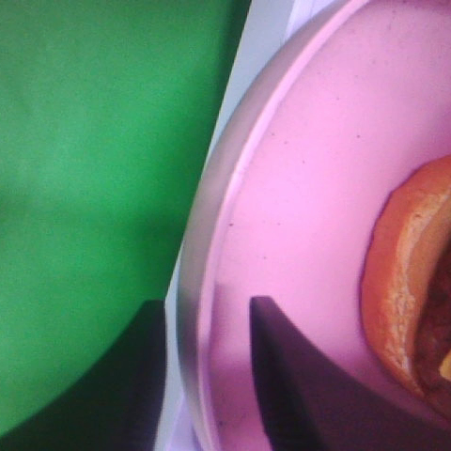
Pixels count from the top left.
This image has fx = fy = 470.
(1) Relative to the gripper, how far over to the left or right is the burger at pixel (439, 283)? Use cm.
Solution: 8.1 cm right.
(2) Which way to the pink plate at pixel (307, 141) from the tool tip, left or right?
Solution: Right.
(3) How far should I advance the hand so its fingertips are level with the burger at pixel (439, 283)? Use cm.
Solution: 5.4 cm.
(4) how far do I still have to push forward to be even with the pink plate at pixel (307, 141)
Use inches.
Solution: 2.2 in.
